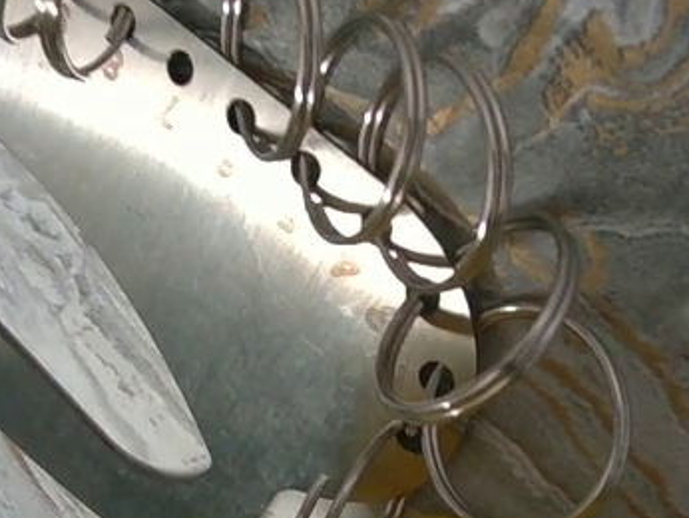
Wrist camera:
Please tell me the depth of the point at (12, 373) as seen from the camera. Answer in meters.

0.128 m

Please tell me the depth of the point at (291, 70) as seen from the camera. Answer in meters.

0.087 m

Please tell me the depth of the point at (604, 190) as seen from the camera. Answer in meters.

0.072 m

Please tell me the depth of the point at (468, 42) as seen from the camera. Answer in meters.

0.075 m

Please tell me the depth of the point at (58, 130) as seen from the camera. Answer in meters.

0.106 m

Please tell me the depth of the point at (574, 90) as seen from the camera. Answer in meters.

0.071 m

